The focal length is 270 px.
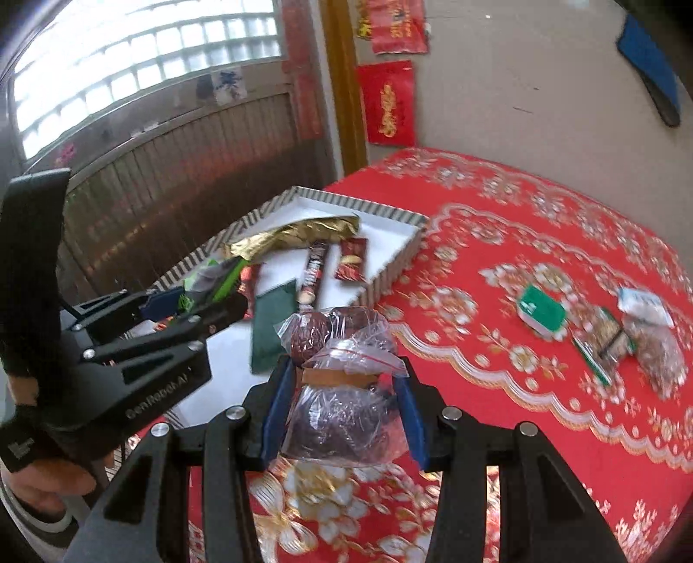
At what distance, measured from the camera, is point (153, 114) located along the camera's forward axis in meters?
0.309

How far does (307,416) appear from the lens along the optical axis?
92mm

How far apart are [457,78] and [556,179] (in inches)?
13.50

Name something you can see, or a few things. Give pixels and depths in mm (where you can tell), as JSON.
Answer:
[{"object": "small green-lidded tub", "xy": [542, 309], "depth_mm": 203}, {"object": "pale wrapper", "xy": [646, 302]}, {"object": "narrow packet", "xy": [604, 342]}, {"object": "flat dark green packet", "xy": [271, 329]}]

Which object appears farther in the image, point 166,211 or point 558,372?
point 166,211

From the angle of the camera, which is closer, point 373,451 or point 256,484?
point 373,451

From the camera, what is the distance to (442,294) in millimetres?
254

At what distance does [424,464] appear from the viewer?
6.2 cm

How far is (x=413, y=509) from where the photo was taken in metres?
0.127

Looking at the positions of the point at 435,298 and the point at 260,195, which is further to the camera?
the point at 260,195

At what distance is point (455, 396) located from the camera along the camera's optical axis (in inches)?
7.11

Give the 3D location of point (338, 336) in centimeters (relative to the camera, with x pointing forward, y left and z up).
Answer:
(11.2, 0.2, -1.9)

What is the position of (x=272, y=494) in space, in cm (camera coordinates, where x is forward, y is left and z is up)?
(14.2, 5.0, -14.2)

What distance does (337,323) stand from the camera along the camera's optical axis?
0.383ft

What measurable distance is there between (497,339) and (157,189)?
22.88 inches

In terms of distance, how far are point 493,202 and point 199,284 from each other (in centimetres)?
43.8

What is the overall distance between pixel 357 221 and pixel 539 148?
0.526m

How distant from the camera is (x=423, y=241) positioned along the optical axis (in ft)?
1.051
